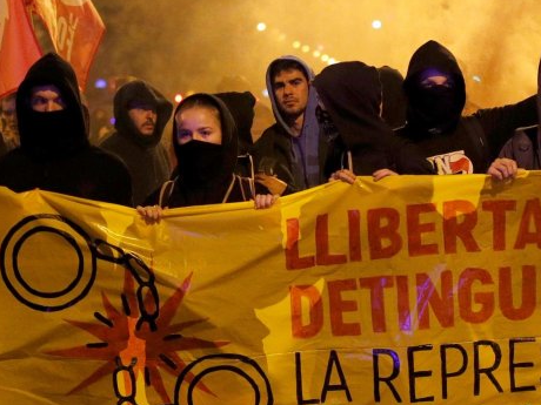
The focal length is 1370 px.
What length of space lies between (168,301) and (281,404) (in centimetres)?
59

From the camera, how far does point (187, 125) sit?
5.45 m

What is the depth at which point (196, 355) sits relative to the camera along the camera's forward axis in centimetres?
529

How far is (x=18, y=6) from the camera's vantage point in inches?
334

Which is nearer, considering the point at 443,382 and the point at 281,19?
the point at 443,382

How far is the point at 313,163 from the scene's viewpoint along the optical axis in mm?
6455

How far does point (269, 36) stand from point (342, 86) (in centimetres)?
1555

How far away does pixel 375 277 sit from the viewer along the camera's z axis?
5.40 m

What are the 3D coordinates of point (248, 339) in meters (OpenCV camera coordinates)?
(-0.08, 0.53, 5.31)

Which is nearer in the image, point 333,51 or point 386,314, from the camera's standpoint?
point 386,314

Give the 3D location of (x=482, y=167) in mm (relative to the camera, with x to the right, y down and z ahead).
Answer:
(905, -151, 5891)

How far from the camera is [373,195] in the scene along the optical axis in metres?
5.45

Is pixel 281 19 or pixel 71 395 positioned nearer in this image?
pixel 71 395

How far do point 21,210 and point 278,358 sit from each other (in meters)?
1.15

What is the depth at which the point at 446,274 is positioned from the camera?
5.42 m

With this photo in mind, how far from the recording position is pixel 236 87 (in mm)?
10318

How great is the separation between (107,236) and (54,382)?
1.96ft

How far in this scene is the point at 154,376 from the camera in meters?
5.23

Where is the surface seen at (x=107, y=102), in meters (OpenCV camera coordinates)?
(-2.62, -1.61, 21.97)

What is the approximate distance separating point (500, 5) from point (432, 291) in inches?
229

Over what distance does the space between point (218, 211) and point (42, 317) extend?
2.59 ft
